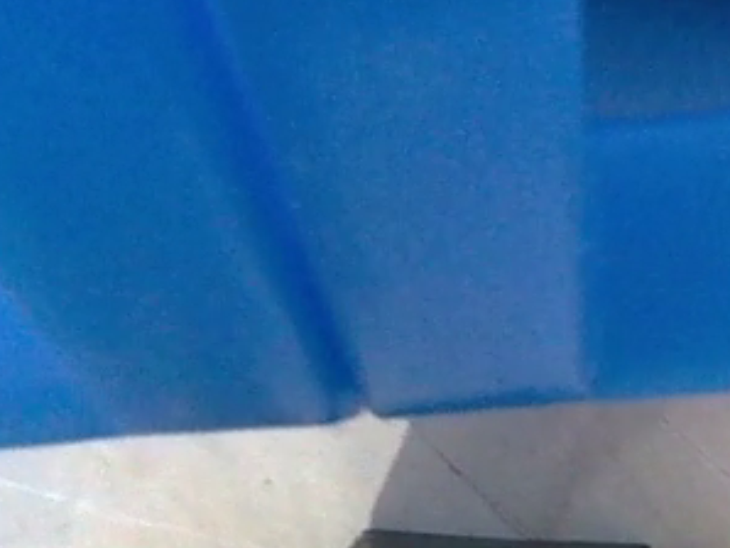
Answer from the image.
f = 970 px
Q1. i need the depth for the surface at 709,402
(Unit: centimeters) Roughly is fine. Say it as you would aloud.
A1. ten centimetres

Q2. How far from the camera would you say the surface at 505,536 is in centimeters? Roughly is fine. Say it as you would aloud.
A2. ten centimetres

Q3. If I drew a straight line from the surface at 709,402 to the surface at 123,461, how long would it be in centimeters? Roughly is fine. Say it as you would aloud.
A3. seven centimetres

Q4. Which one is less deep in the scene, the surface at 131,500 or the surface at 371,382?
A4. the surface at 371,382

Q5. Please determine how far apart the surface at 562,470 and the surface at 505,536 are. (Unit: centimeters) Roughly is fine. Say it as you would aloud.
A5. one centimetre

